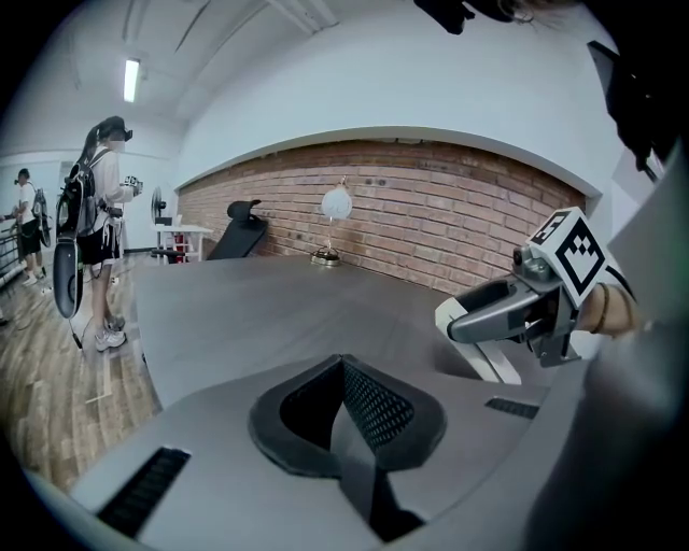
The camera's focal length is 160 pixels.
**Question:** Camera-to-spot at [322, 301] range?
**Answer:** 365 mm.

**Question:** which one closer to camera, the spot at [441, 217] or the spot at [328, 323]?
**Answer:** The spot at [328, 323].

**Question:** Determine the distance from the spot at [441, 217] to the spot at [465, 285].
**Answer:** 324 mm.

